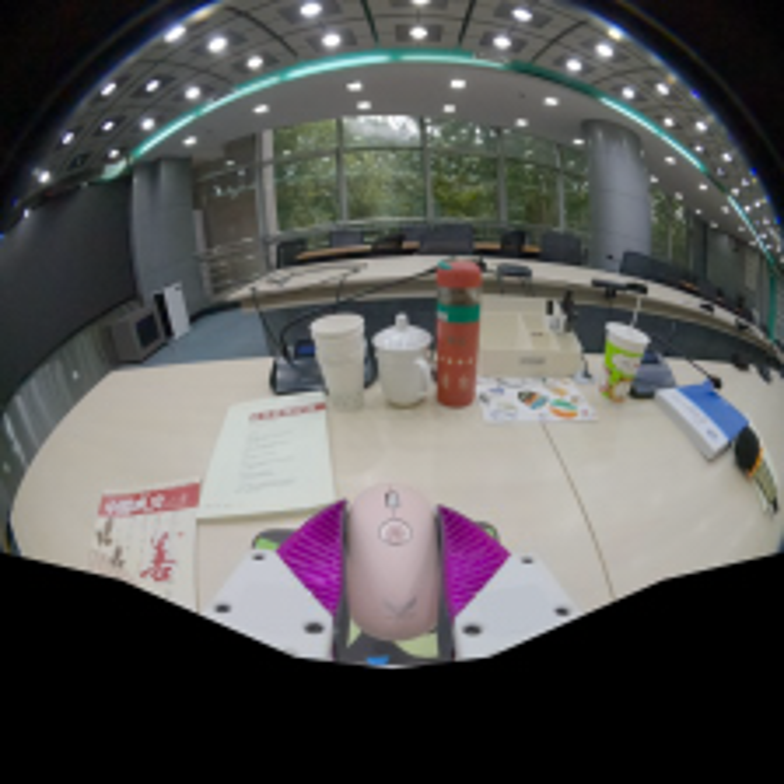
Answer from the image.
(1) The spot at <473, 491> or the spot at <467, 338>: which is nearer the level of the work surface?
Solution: The spot at <473, 491>.
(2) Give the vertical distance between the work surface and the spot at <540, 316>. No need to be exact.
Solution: Around 9cm.
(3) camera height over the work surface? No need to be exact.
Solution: Around 28cm.
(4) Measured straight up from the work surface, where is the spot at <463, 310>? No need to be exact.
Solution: Around 16cm.
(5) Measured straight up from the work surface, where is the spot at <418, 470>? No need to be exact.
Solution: Around 0cm.
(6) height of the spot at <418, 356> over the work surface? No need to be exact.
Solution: Around 9cm.
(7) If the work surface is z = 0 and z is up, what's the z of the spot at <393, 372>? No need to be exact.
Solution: Around 7cm.
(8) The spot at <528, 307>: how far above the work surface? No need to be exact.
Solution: Around 11cm.
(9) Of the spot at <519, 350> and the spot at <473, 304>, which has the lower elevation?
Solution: The spot at <519, 350>.
